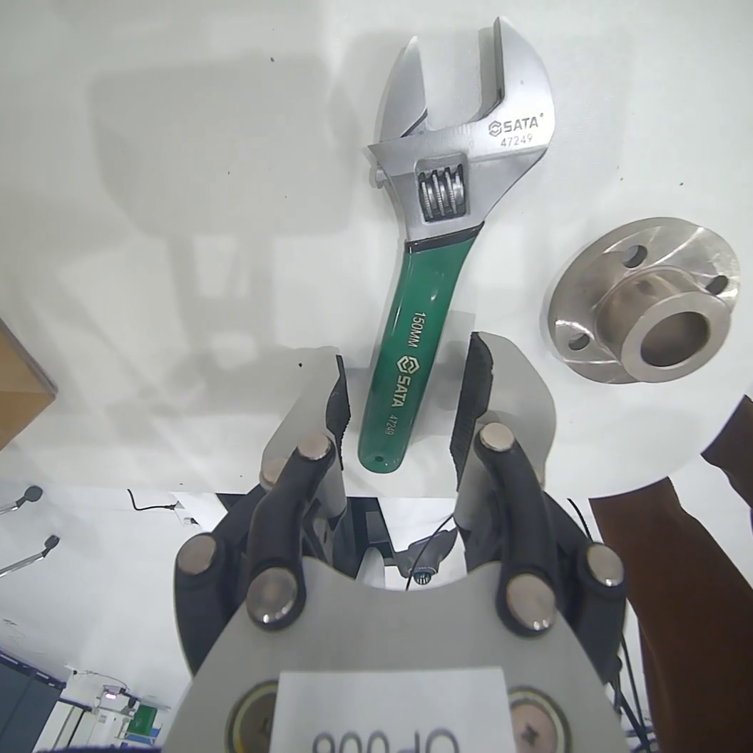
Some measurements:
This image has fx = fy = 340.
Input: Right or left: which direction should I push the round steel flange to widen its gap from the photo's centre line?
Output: right
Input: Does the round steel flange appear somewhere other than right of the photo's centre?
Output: no
